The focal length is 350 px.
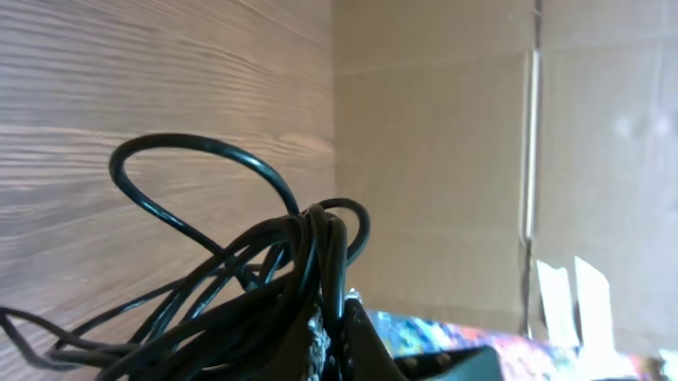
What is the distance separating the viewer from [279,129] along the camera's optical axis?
641mm

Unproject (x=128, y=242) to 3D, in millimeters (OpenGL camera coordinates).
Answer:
(-234, -57, -378)

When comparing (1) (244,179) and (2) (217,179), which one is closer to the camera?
(2) (217,179)

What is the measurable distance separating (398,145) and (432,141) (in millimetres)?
78

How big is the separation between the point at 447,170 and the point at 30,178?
69.8 centimetres

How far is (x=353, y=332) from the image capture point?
0.231 feet

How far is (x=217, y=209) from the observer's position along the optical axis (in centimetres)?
50.2

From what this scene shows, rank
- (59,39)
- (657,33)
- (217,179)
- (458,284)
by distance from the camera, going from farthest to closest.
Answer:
(458,284) > (657,33) > (217,179) > (59,39)

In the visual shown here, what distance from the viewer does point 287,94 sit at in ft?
2.18

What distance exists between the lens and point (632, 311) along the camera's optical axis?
66.5 centimetres

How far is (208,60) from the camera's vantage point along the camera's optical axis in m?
0.48

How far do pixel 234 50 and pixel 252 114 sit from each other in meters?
0.10

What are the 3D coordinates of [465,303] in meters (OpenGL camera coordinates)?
(0.291, -0.259, -0.794)

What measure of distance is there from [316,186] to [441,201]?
0.29 meters

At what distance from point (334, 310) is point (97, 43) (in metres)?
0.40

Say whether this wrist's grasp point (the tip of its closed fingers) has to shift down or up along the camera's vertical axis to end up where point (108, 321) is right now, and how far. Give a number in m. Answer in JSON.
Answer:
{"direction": "down", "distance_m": 0.103}

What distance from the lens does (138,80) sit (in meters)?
0.39

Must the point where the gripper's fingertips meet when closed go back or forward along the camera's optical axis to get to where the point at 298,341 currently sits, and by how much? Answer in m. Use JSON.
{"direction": "back", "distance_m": 0.028}

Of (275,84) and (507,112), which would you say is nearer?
(275,84)

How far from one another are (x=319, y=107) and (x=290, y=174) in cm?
19.5

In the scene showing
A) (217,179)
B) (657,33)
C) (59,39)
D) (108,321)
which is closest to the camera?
(59,39)

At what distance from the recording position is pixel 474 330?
0.79m

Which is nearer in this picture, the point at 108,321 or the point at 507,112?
the point at 108,321

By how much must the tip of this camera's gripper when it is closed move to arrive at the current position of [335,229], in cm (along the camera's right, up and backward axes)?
(0.0, 2.3, -0.4)

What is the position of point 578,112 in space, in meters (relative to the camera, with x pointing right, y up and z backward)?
(0.461, 0.152, -0.658)

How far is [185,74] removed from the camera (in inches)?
17.48

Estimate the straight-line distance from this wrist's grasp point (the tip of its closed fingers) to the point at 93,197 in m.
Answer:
0.35
